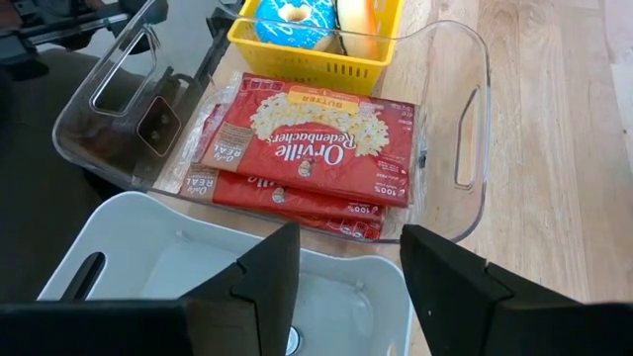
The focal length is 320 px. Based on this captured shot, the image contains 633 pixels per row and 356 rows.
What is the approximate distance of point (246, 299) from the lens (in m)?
0.057

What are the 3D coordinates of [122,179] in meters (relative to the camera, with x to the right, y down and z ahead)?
(-0.138, 0.000, 0.224)

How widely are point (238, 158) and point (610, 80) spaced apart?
1.273 feet

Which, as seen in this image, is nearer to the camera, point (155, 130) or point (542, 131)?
point (155, 130)

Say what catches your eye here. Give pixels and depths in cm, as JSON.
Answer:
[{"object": "white tub", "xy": [188, 267], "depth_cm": 25.3}]

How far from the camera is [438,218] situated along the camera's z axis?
270 millimetres

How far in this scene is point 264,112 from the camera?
10.54 inches

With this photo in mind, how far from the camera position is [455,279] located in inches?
2.75

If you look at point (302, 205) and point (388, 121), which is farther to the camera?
point (388, 121)

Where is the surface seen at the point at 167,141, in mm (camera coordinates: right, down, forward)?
(-138, -34, 291)

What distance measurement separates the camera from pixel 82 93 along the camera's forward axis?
0.205m

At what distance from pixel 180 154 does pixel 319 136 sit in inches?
5.43

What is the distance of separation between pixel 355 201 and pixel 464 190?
80 millimetres

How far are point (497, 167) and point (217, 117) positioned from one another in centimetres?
25.5

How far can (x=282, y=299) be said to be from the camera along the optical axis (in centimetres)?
7.8

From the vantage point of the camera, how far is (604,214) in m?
0.267

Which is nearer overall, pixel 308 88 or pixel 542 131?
pixel 308 88

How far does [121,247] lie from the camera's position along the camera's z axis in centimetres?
21.4
